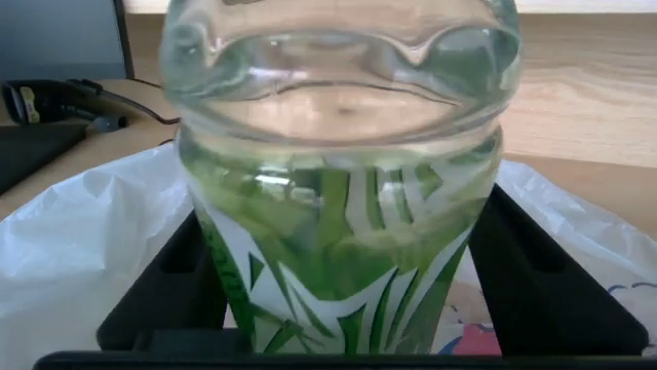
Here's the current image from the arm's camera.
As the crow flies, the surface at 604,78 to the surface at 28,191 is 62 cm.
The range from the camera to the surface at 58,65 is 35 cm.
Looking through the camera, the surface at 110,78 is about 35 cm away.
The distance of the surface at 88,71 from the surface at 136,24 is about 13 cm.
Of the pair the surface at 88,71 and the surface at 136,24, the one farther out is the surface at 136,24.
